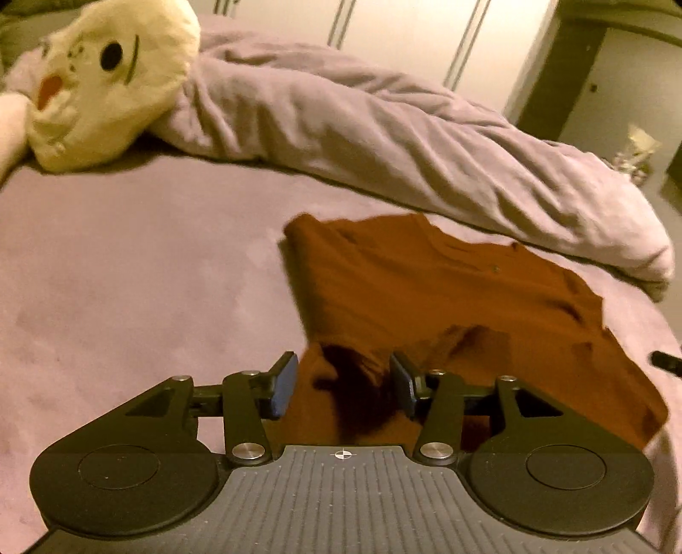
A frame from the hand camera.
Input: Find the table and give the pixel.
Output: I can't see the table here.
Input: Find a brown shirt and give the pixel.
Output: (448,294)
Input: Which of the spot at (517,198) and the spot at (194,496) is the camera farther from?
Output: the spot at (517,198)
